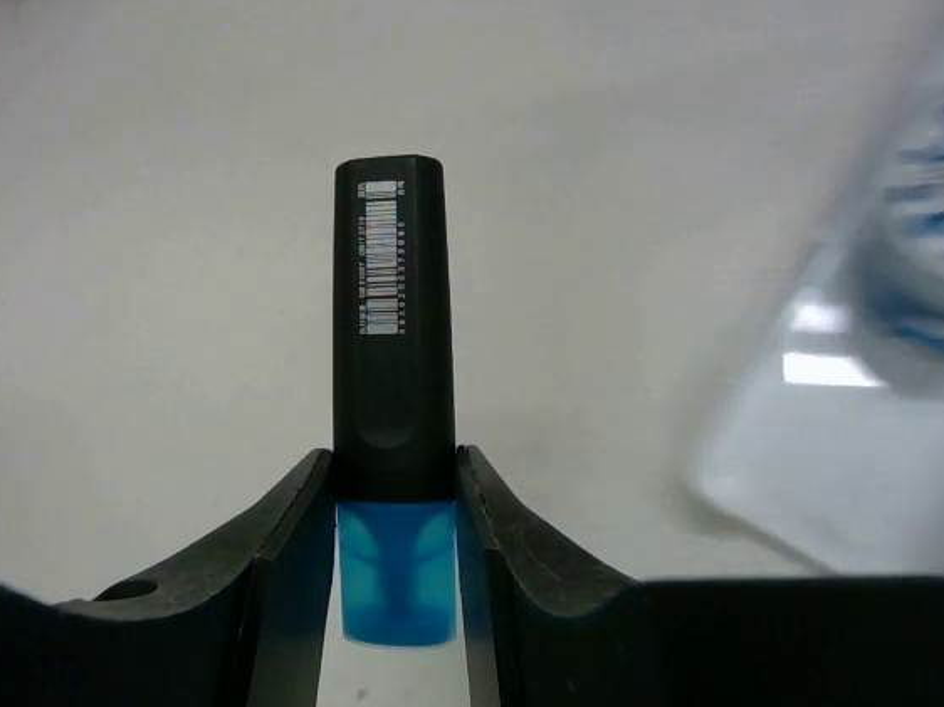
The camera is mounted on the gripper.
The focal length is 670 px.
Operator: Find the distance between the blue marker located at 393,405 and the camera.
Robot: ~5.3 inches
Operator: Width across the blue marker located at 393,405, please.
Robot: ~1.0 inches
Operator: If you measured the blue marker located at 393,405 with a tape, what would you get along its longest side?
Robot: ~4.0 inches
